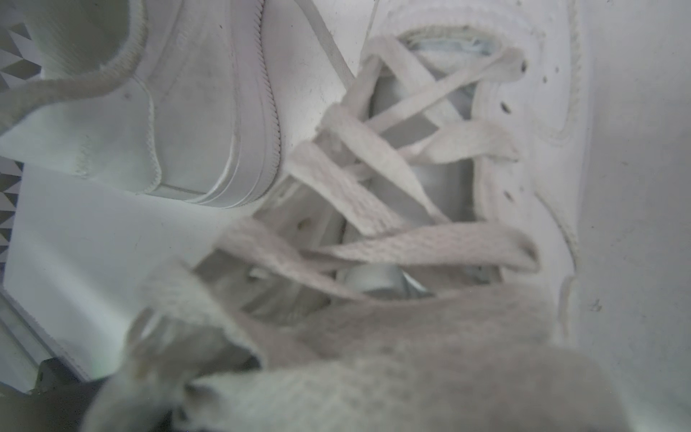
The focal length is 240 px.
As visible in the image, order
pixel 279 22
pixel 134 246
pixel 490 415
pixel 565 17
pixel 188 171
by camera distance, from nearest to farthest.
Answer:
pixel 490 415
pixel 565 17
pixel 188 171
pixel 279 22
pixel 134 246

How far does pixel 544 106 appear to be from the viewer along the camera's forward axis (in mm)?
79

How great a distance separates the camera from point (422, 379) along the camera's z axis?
40mm

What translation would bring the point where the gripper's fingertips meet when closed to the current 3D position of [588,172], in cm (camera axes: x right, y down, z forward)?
(10.3, -7.2, 1.3)

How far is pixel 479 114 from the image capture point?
6.3 cm

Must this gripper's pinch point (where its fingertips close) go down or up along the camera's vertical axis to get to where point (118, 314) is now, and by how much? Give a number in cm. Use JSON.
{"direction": "down", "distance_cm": 3.1}

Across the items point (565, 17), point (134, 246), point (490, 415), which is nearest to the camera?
point (490, 415)

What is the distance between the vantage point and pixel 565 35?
0.094 meters

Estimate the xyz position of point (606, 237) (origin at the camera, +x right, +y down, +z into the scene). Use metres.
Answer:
(0.111, 0.005, 0.107)

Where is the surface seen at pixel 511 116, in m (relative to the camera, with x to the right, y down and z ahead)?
(0.041, -0.027, 0.065)

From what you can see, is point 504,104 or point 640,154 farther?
point 640,154

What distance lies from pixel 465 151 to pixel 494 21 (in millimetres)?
36

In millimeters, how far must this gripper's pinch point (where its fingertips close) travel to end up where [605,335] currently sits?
112

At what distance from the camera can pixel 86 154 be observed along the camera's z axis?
0.095m

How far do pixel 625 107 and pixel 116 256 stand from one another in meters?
0.379

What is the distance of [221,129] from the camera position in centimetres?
12.9

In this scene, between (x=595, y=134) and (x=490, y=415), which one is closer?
(x=490, y=415)

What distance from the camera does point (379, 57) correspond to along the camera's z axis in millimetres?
70

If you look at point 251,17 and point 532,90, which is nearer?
point 532,90

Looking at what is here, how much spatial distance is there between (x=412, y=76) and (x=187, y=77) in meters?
0.105

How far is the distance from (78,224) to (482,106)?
377 millimetres

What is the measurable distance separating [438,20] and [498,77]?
0.022 m

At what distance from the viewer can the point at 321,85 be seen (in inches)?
5.64

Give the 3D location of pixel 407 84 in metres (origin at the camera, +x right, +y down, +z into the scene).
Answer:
(0.014, -0.036, 0.067)

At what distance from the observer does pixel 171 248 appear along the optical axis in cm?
20.4

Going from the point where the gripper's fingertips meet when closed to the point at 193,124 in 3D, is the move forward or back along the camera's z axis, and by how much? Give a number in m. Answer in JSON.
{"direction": "forward", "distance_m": 0.022}

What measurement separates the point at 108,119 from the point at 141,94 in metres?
0.015
